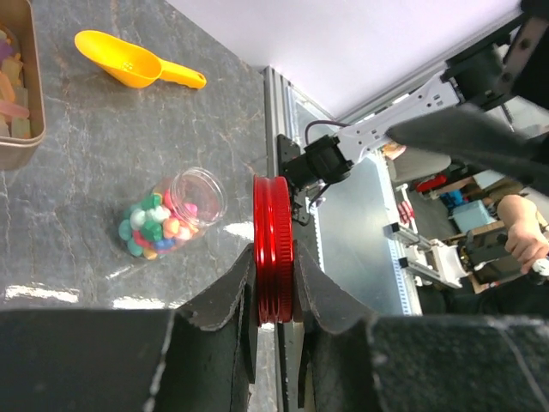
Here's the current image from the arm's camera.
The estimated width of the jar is 7.1 cm.
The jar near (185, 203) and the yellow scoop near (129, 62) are 26.3 cm apart.
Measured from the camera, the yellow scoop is 47.1 cm away.
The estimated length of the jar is 13.2 cm.
